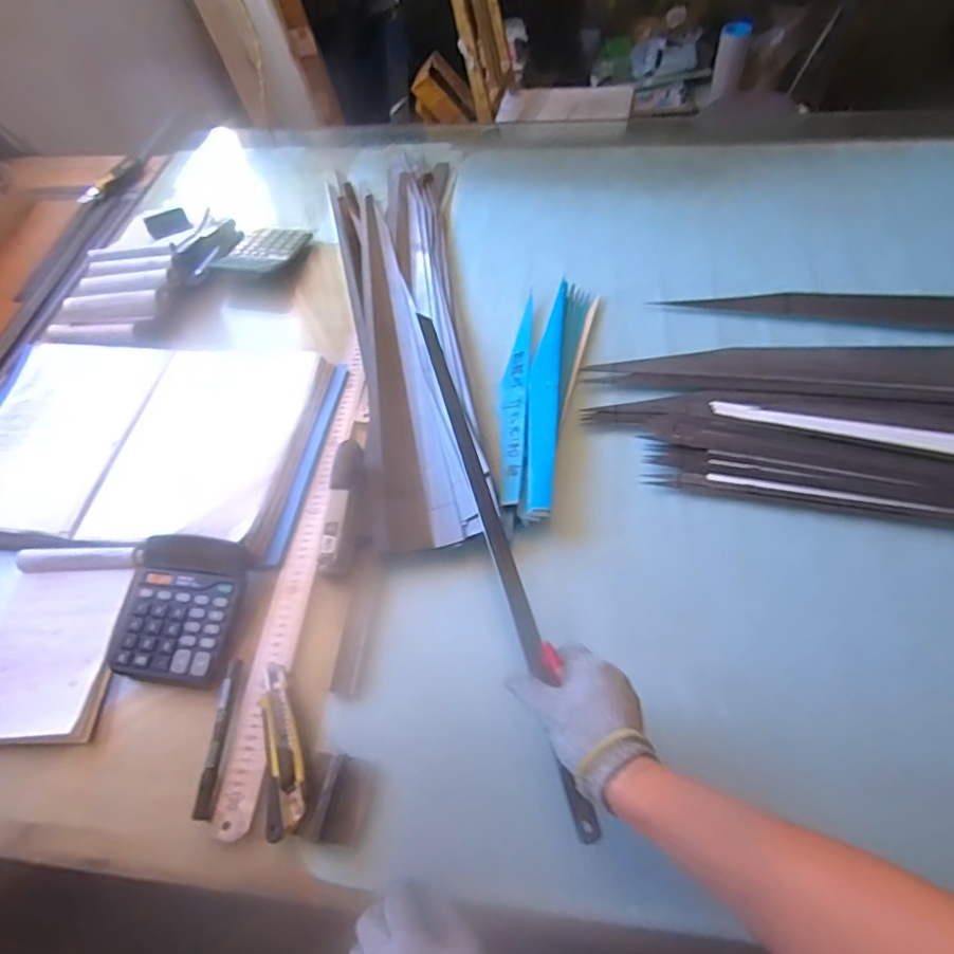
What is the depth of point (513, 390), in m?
0.754
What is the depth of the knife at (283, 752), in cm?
55.2
